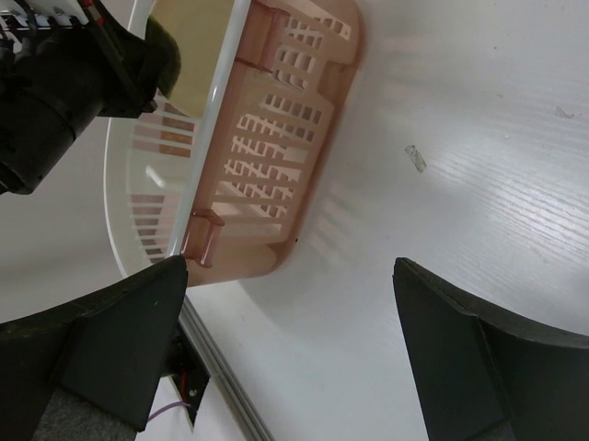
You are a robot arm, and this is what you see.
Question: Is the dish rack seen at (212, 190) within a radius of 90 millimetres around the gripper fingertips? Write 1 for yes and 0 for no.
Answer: 0

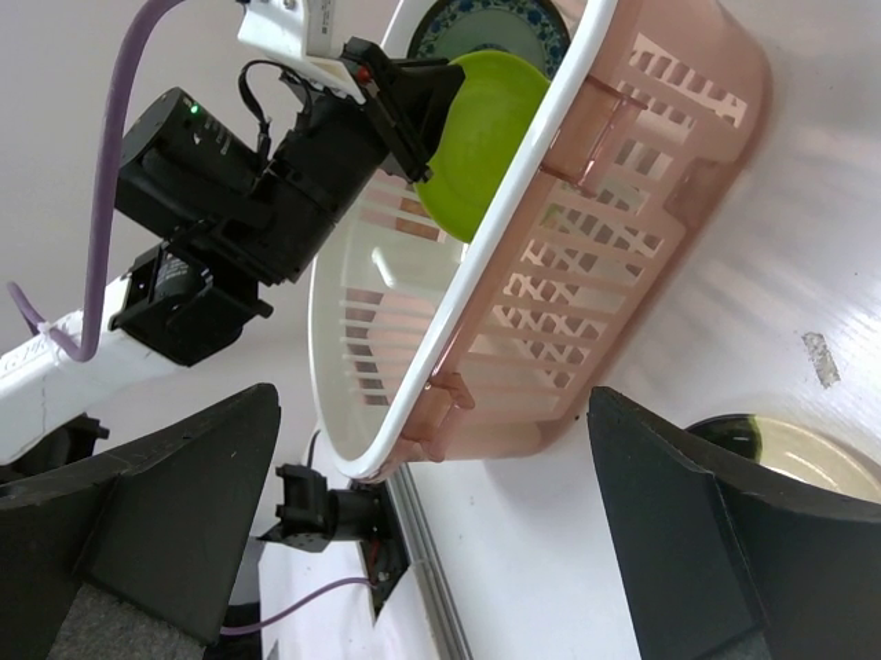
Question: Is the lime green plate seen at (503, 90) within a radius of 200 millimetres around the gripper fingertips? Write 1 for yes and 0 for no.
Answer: 0

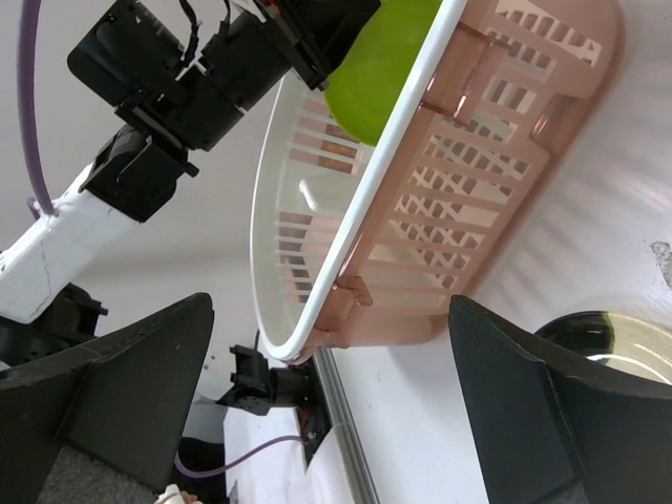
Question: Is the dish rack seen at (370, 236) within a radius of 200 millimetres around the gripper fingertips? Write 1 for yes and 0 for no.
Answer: 1

